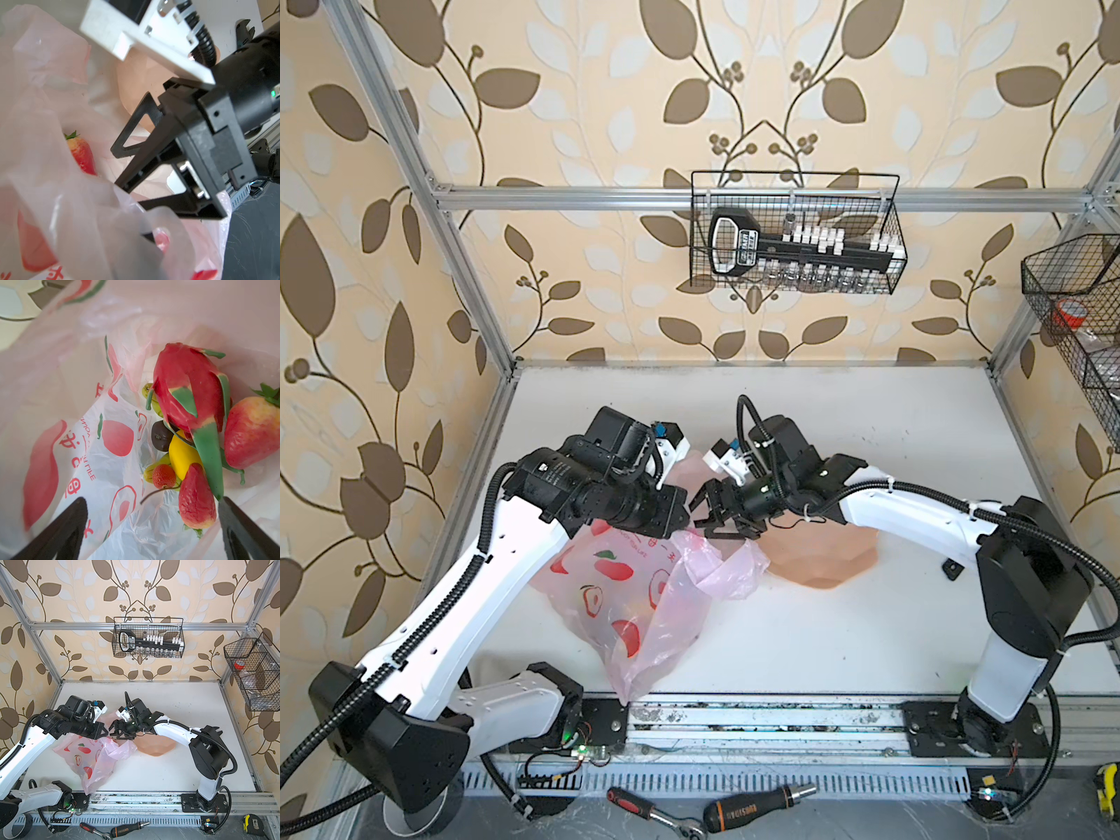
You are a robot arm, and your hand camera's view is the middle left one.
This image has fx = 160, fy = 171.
> How far is it from the fingertips to the pink-red dragon fruit at (187, 393)?
11.6 cm
> What depth does the camera see the dark plum at (160, 436) at?
29.5 cm
> Does aligning the hand with the yellow lemon at (181, 457) involve moving right?
Yes
> What's the approach-axis offset to the long red fruit at (195, 498) from the fingertips?
5.7 cm
> Relative to the hand, does the long red fruit at (195, 498) fall on the left or right?
Right
> Advance the TCP 30 cm along its approach direction: would it remain short of the yellow lemon at (181, 457)?
No
